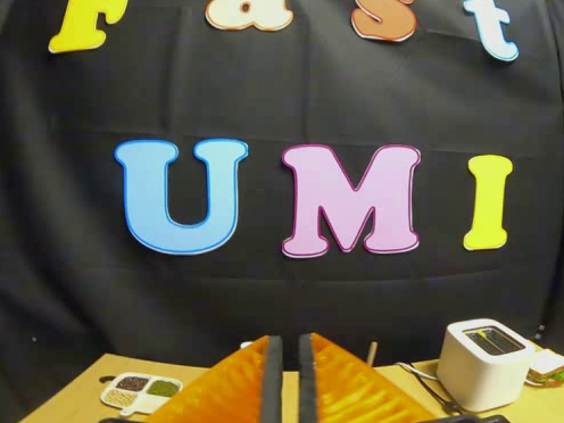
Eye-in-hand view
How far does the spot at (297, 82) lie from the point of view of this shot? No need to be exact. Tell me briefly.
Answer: In this image, the depth of the spot at (297, 82) is roughly 33 in.
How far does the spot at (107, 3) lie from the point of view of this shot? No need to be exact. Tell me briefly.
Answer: In this image, the depth of the spot at (107, 3) is roughly 31 in.
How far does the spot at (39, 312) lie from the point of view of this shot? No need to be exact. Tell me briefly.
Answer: In this image, the depth of the spot at (39, 312) is roughly 32 in.
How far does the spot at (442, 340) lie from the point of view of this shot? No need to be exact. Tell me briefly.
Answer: In this image, the depth of the spot at (442, 340) is roughly 36 in.
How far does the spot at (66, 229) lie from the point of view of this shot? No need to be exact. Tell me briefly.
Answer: In this image, the depth of the spot at (66, 229) is roughly 32 in.
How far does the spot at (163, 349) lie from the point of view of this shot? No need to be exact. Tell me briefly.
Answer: In this image, the depth of the spot at (163, 349) is roughly 34 in.
